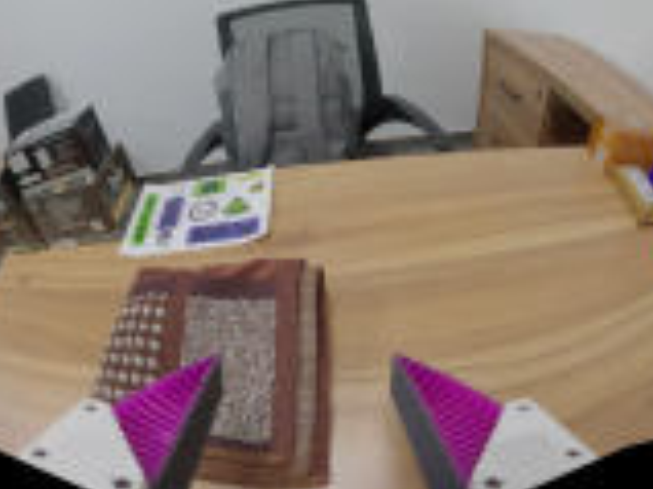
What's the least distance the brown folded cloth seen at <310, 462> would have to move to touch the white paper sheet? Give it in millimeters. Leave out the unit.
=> 114
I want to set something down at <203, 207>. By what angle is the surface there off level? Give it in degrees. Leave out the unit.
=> 1
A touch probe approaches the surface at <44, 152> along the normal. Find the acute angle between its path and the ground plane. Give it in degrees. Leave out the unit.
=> 5
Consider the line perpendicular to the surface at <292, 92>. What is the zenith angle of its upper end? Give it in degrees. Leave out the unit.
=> 55
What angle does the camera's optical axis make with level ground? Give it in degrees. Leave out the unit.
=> 47
